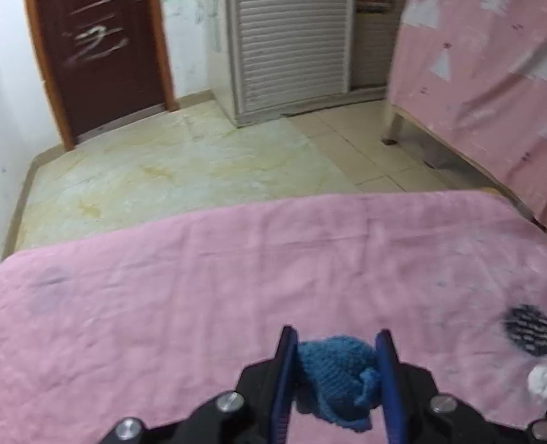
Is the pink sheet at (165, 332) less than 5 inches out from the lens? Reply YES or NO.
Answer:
NO
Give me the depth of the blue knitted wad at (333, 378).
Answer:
About 9.4 centimeters
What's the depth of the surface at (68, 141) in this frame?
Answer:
About 212.2 centimeters
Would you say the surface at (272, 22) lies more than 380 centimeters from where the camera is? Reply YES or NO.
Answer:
NO
